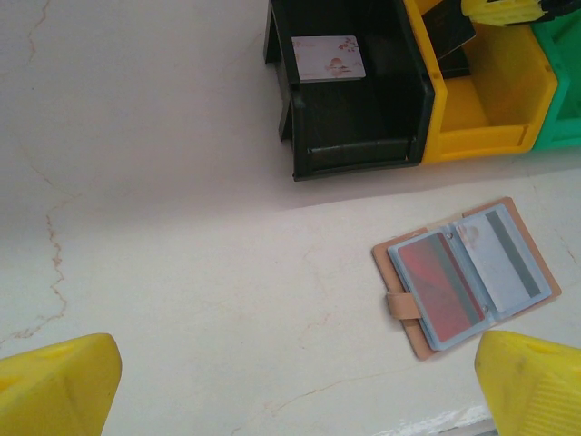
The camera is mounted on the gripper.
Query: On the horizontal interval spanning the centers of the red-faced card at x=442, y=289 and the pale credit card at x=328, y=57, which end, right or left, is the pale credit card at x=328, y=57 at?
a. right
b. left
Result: b.
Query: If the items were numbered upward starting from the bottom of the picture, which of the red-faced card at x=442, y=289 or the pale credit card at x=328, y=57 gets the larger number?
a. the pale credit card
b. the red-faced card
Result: a.
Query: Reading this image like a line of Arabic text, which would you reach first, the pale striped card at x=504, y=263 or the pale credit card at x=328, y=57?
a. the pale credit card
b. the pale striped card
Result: b.
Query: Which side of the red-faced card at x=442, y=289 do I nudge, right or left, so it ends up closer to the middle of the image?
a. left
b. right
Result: b.
